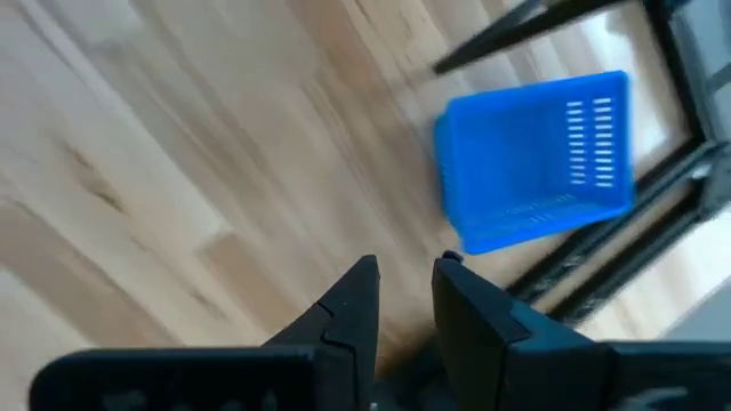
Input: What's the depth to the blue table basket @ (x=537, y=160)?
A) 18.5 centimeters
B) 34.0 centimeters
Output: B)
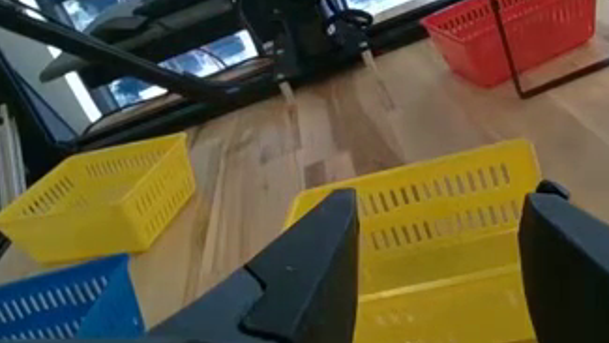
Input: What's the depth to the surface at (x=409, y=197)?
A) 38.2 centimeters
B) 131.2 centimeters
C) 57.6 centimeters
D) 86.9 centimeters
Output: A)
